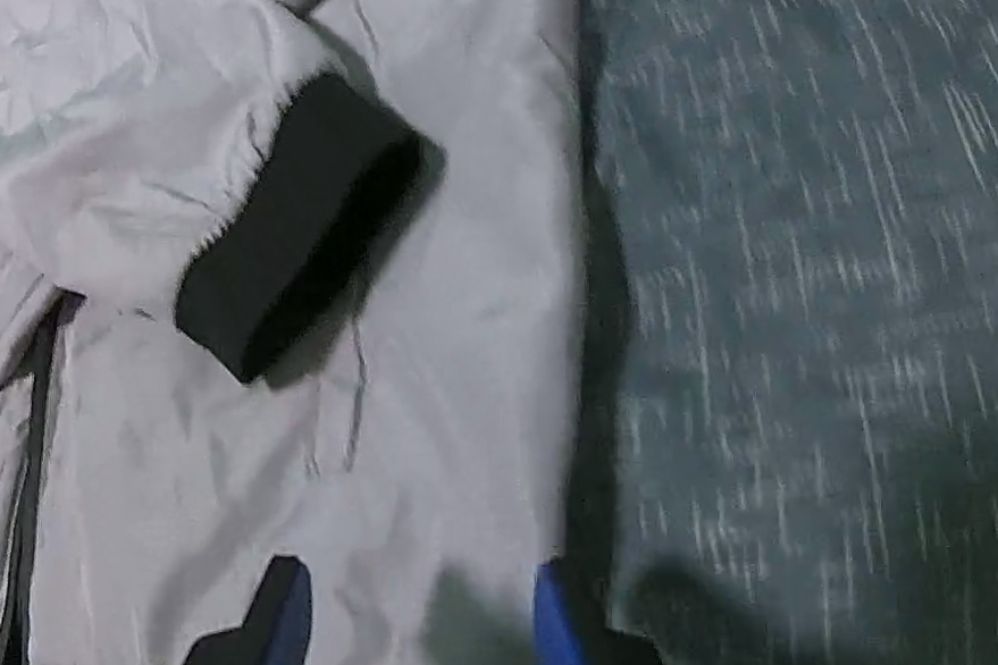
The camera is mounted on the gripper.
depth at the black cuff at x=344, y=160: 19.8 centimetres
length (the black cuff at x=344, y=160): 9.2 centimetres
